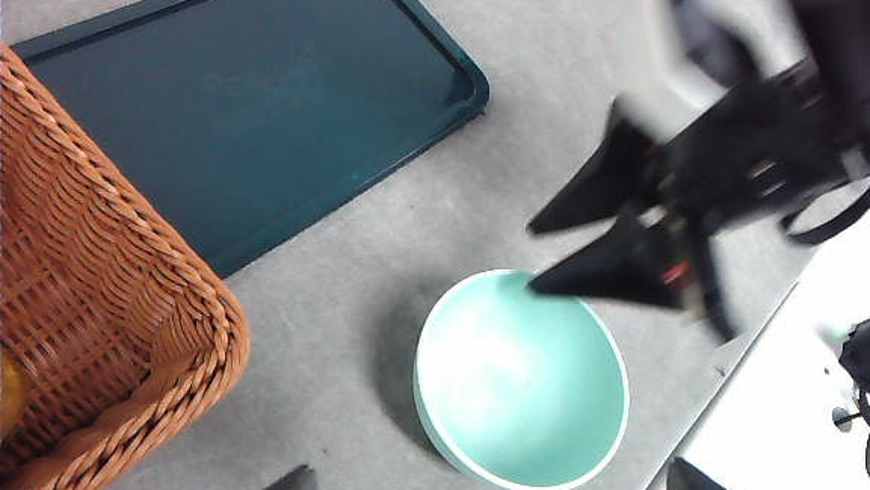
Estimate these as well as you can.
Q1. Does the part of the plate near 259,103 lie within pixel columns width / 2 to width?
A1. No.

Q2. Suppose the image is cut down the middle and the two halves trade places. Would the part of the plate near 259,103 then sit in the left-hand half?
A2. No.

